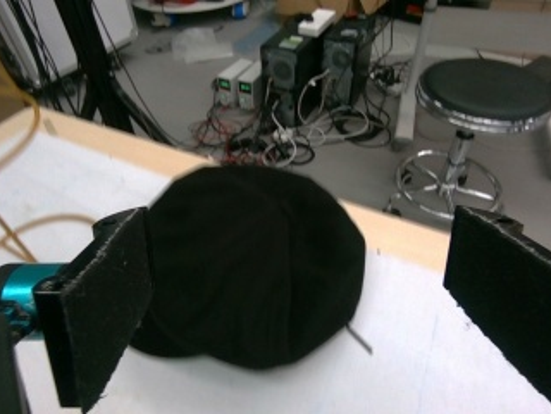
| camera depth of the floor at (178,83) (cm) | 206 |
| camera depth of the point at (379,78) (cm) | 195 |
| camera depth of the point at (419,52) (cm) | 160 |
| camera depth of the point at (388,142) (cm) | 162 |
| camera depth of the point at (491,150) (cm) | 156 |
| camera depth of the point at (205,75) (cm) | 213 |
